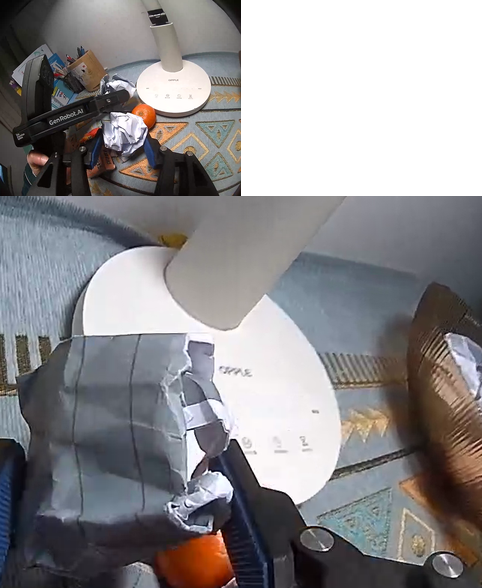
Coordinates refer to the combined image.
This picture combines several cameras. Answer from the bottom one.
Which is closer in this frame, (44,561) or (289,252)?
(44,561)

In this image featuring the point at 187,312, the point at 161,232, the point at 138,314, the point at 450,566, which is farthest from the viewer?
the point at 161,232

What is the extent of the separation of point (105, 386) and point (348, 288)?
35.2 centimetres

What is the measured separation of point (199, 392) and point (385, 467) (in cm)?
23.1

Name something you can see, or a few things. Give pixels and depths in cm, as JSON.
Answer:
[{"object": "copper-coloured ribbed bowl", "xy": [472, 453], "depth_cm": 27.4}]

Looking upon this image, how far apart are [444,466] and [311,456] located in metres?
0.141

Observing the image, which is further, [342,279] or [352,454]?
[342,279]

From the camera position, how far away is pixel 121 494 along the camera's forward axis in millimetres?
88

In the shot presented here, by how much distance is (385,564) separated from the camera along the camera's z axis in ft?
0.273

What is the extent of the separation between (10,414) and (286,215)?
0.465ft

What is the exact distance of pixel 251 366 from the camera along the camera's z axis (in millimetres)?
238

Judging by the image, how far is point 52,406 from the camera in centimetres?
9.7

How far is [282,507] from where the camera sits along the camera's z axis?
0.316ft

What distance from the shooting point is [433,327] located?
1.020 feet

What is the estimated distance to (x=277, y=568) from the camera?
0.079 meters

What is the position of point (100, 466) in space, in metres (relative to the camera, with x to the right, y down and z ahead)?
(-0.028, 0.016, 0.091)

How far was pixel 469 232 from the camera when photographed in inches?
17.95

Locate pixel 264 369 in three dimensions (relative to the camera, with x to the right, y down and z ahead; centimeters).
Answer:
(1.3, -1.2, 24.4)
